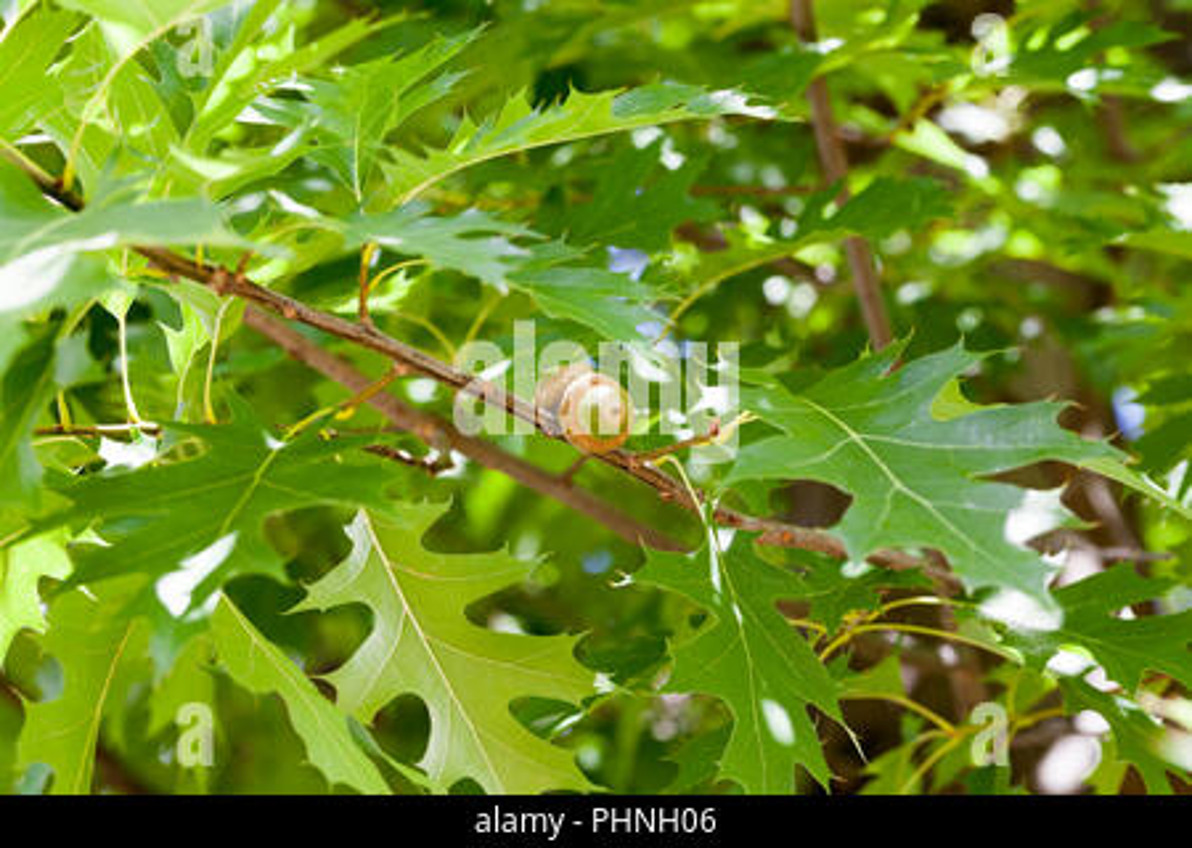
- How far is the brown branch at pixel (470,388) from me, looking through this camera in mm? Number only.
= 487
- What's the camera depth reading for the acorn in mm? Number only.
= 494
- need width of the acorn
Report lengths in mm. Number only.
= 17
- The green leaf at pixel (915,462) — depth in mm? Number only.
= 461
